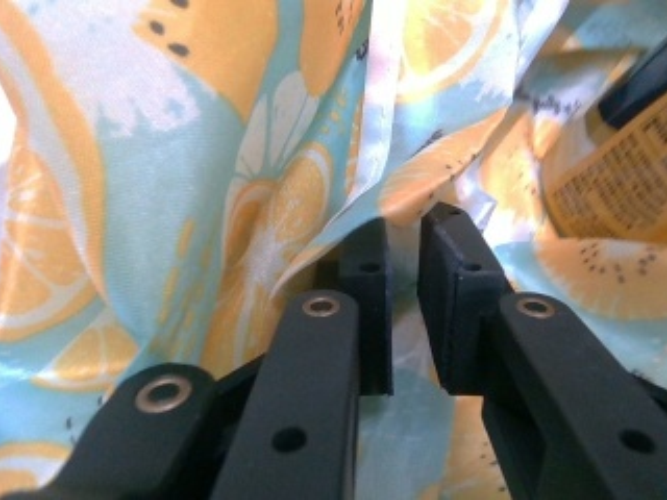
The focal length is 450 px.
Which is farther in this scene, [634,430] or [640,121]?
[640,121]

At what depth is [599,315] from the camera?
0.092 m

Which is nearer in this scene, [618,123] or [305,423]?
[305,423]

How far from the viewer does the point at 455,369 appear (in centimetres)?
8.3

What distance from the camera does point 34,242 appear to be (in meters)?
0.078

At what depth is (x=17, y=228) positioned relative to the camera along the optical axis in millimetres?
78

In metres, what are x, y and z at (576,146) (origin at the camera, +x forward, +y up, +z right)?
(0.107, 0.026, 0.060)

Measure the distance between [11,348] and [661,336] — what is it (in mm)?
122

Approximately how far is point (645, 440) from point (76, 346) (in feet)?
0.287

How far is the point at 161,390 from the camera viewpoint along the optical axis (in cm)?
6.3

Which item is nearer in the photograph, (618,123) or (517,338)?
(517,338)

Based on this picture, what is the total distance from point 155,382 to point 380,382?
38 millimetres

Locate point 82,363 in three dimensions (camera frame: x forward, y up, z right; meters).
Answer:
(0.082, -0.020, -0.044)

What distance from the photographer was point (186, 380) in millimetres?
64

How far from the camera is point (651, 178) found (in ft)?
0.281

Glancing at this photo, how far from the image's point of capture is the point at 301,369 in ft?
0.203

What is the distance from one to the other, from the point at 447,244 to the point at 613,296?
39 mm

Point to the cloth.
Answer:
(242, 209)
